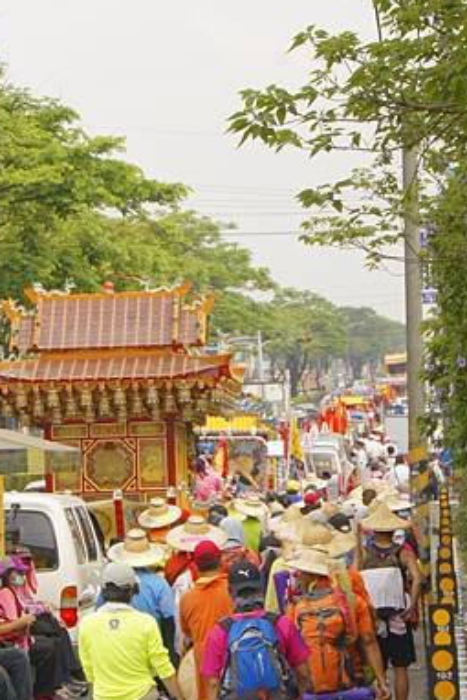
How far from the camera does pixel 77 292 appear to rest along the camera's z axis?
4355 cm

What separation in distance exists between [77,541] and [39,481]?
38.5 ft

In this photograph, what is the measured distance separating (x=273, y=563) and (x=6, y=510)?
4555 mm

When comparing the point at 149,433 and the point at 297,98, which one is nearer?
the point at 297,98

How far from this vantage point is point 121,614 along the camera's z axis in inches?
473

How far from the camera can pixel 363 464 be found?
65465 mm

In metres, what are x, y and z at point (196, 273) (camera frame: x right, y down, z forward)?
(-1.25, -2.60, 73.73)

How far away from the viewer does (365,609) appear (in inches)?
509

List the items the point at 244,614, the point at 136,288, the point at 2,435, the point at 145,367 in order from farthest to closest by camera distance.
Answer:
1. the point at 136,288
2. the point at 145,367
3. the point at 2,435
4. the point at 244,614

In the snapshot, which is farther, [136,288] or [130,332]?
[136,288]

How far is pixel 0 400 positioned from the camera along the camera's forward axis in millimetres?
33859

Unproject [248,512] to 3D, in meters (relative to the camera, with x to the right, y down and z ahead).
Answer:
(0.16, 1.81, 23.99)

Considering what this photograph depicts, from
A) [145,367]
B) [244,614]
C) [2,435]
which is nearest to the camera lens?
[244,614]

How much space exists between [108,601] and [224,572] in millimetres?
3585

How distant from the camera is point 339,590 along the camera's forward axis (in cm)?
1269

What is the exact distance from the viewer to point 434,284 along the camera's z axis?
19640mm

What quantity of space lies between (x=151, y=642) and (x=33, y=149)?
31061 millimetres

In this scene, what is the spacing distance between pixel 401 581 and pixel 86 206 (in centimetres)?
2505

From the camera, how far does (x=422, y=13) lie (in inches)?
523

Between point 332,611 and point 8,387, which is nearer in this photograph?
point 332,611

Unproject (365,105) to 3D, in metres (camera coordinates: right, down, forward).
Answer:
(0.82, -1.51, 13.35)

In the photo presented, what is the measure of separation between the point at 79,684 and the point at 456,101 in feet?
34.6

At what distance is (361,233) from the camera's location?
885 inches
